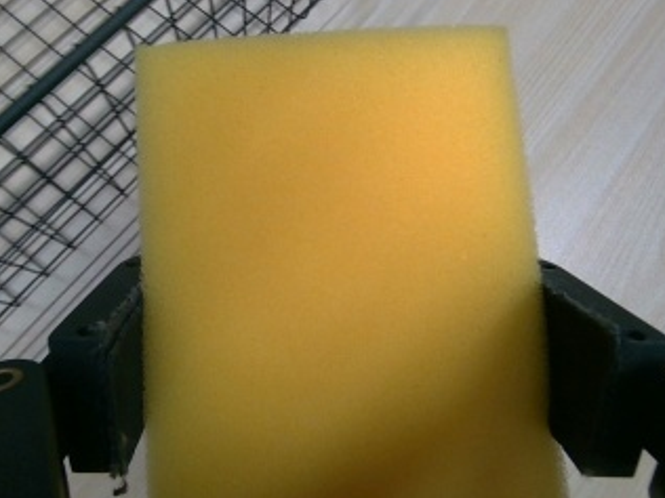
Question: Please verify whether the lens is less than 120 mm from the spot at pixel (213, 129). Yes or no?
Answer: Yes.

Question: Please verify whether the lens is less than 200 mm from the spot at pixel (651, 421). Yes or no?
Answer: Yes.

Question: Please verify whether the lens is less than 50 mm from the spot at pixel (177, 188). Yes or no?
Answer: No.

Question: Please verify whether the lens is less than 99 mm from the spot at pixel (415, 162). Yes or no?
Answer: Yes.

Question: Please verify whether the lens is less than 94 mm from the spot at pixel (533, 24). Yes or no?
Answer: No.

